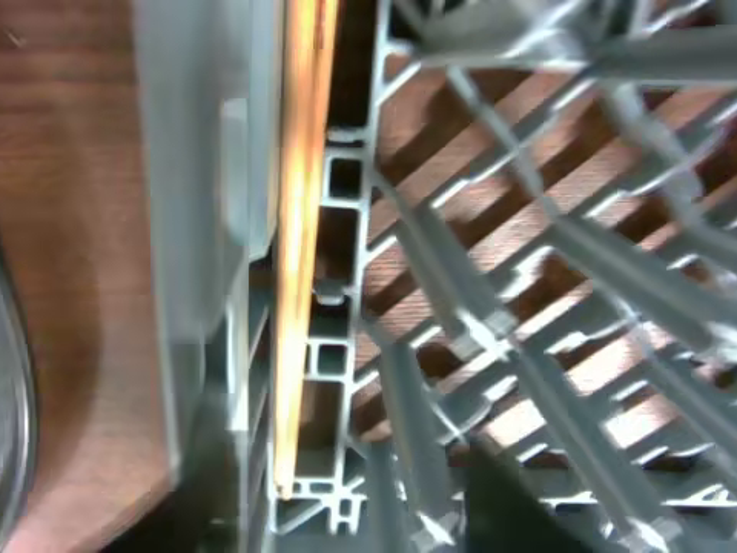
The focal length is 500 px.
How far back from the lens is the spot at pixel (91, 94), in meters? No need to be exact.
It's roughly 0.16 m from the lens.

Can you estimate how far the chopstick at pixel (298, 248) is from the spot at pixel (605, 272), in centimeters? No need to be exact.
About 9 cm.

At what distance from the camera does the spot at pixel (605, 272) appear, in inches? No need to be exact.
It's roughly 6 in from the lens.

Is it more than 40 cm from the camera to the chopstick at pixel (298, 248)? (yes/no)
No

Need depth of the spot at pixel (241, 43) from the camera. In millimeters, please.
96 mm.

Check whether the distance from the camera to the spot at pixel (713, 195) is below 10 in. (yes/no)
Yes

